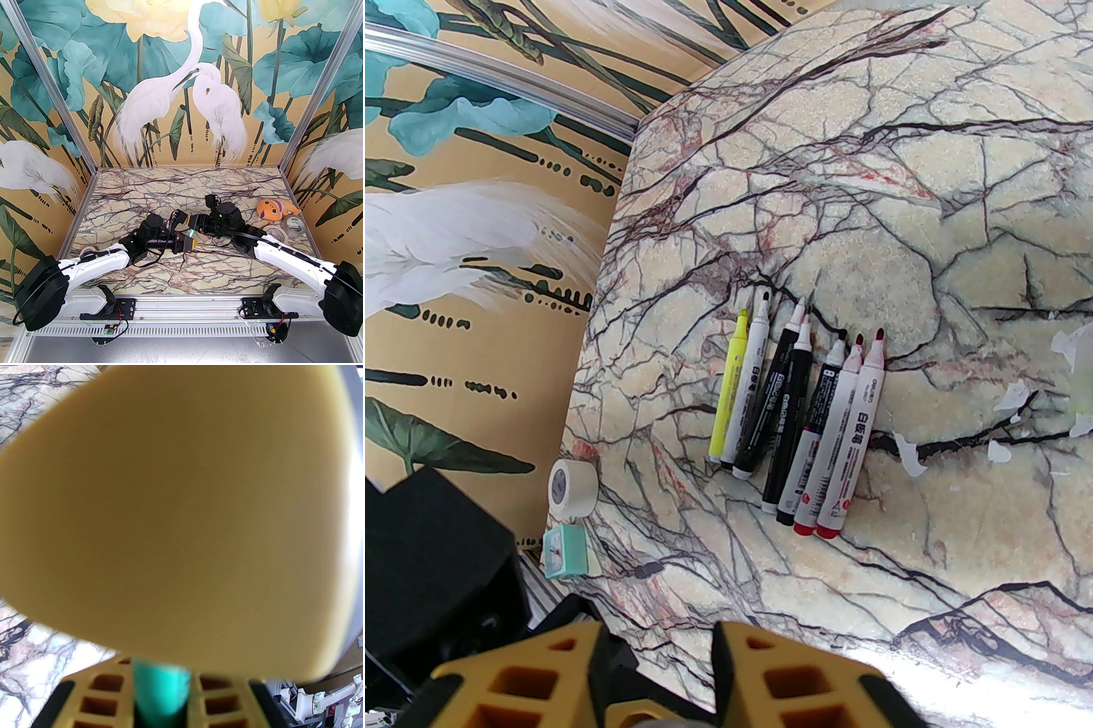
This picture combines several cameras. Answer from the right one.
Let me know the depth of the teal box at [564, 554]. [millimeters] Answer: 488 millimeters
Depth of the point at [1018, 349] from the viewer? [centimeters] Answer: 22.0 centimeters
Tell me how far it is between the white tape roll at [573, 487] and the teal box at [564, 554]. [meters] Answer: 0.079 meters
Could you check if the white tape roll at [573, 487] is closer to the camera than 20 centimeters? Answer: no
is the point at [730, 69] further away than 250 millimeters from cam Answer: yes
